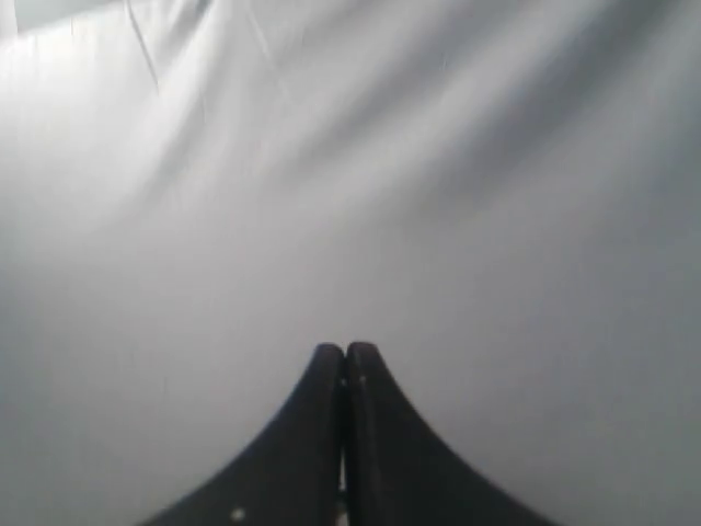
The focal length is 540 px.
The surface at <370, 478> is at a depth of 70 millimetres.
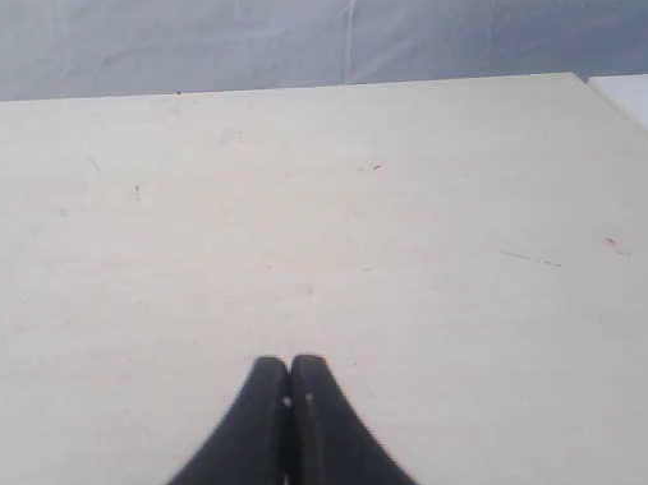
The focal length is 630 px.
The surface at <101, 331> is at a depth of 369 millimetres.
